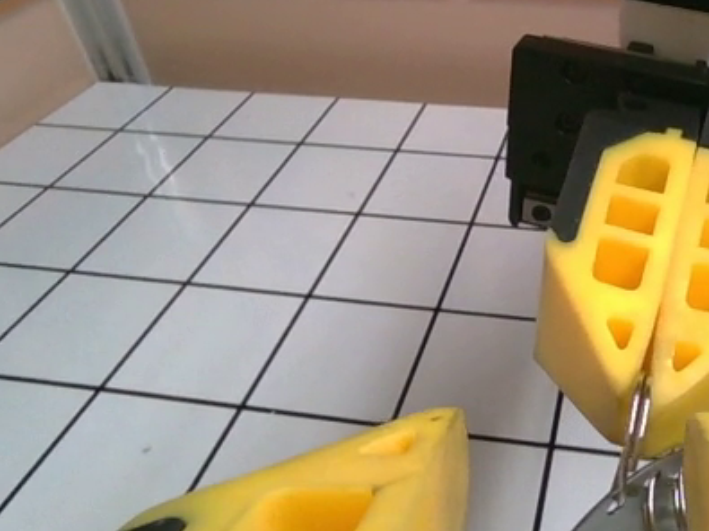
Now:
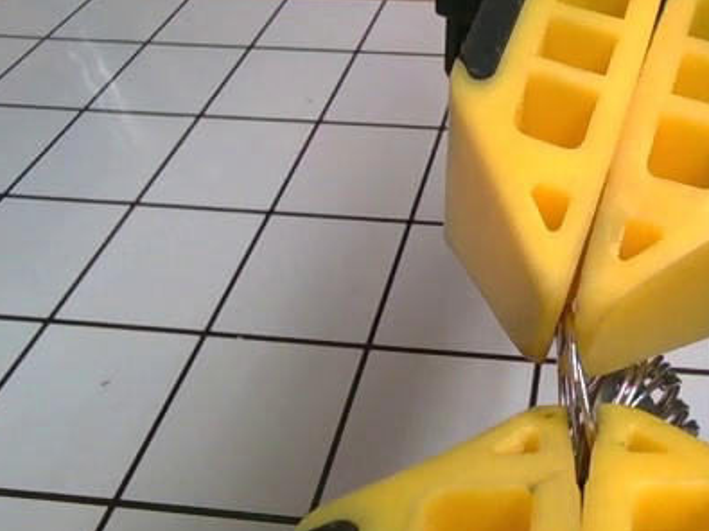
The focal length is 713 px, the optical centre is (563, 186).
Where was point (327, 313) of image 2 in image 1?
[355, 392]
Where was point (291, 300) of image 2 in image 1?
[323, 379]
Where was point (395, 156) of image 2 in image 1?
[427, 248]
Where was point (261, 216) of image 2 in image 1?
[299, 299]
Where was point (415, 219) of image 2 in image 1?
[442, 308]
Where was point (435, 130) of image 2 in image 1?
[465, 225]
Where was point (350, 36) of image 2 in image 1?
[392, 136]
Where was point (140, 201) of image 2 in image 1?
[191, 282]
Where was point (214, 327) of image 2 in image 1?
[250, 401]
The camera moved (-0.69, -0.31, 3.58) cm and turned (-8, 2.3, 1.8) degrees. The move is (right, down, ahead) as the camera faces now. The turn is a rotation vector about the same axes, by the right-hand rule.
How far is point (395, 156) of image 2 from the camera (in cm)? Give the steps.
In image 1: (427, 248)
Lens distortion: small
Corrected for the turn = (427, 248) rotated by (8, -2.3, -1.8) degrees = (398, 153)
Shift in x = 398 - 395 = 3 px, too small to triangulate
Depth by eye ~ 53.0 cm
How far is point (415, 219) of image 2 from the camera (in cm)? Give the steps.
In image 1: (442, 308)
Lens distortion: small
Corrected for the turn = (442, 308) rotated by (8, -2.3, -1.8) degrees = (417, 212)
Shift in y = 212 - 219 = -7 px, too small to triangulate
Depth by eye ~ 48.4 cm
